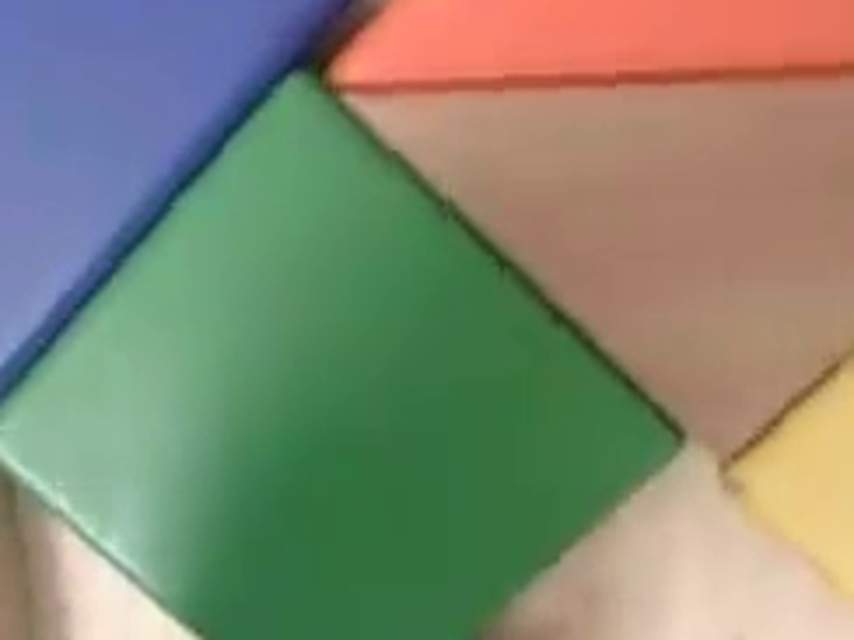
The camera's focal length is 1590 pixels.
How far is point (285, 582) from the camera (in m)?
0.12
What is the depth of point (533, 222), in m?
0.11
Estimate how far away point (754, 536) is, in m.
0.12
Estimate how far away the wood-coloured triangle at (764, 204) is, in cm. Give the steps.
True size ≈ 2.3 cm
Endpoints: (759, 82), (774, 417)
Size in the image = √((774 − 759)² + (417 − 82)²) = 335 px
Depth = focal length × true size / size in the image = 1590 × 2.3 / 335 = 10.9 cm
